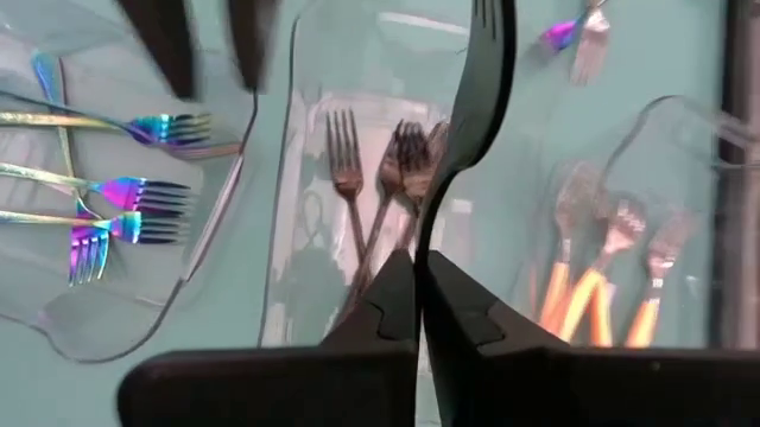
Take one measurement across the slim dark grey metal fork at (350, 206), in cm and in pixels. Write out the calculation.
Actual size ≈ 12.2 cm
Endpoints: (338, 113), (358, 258)
Apparent size = √((358 - 338)² + (258 - 113)²) = 146 px
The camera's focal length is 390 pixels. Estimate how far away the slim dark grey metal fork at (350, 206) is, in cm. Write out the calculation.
Distance = focal length · actual size / apparent size = 390 · 12.2 / 146 = 32.6 cm
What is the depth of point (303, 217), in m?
0.311
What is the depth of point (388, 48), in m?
0.345
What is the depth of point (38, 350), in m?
0.266
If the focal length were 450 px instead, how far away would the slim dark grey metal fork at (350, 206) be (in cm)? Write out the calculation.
Distance = focal length · actual size / apparent size = 450 · 12.2 / 146 = 37.6 cm
